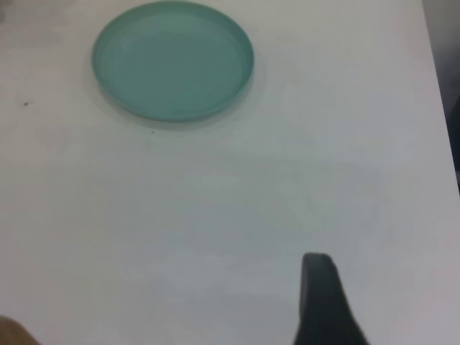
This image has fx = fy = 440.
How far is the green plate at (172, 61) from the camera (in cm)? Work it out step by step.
Actual span ≈ 20.7 cm
Opposite edges: (92, 61), (254, 61)
Span in the image = 254 - 92 = 162 px
Depth = focal length * actual span / span in the image = 440 * 20.7 / 162 = 56.2 cm
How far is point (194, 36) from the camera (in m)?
0.602
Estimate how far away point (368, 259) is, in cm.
46.0
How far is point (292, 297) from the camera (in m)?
0.434
